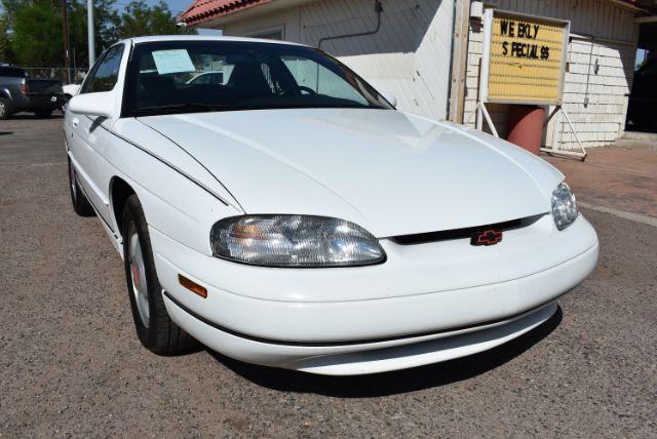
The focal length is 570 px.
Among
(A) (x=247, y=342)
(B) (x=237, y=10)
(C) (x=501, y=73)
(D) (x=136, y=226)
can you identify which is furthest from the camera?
(B) (x=237, y=10)

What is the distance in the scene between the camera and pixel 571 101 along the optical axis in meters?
10.1

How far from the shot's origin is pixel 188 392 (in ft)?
7.48

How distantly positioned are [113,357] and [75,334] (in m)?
0.36

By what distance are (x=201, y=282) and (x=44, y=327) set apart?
56.3 inches

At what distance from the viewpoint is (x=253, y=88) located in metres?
3.25

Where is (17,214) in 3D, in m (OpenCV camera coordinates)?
(-2.82, -0.04, 5.19)

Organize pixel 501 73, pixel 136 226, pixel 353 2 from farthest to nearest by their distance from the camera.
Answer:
pixel 353 2 → pixel 501 73 → pixel 136 226

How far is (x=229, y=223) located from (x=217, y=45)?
76.3 inches

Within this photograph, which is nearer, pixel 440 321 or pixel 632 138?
pixel 440 321

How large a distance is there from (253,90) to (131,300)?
1.32 m

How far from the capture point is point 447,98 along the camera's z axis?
8219mm

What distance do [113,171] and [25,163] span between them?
6.43m

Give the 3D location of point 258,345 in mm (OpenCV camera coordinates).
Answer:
(-231, 414, 1881)

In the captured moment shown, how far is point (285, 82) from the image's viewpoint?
3.50m

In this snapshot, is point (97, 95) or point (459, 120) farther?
point (459, 120)

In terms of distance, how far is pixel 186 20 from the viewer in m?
14.1

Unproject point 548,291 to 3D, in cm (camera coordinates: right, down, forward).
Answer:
(83, 27, 216)

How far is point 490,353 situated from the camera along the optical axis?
102 inches

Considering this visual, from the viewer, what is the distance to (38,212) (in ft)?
17.3

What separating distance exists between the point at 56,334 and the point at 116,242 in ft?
1.78

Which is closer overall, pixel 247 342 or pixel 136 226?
pixel 247 342

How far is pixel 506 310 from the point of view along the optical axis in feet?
6.66
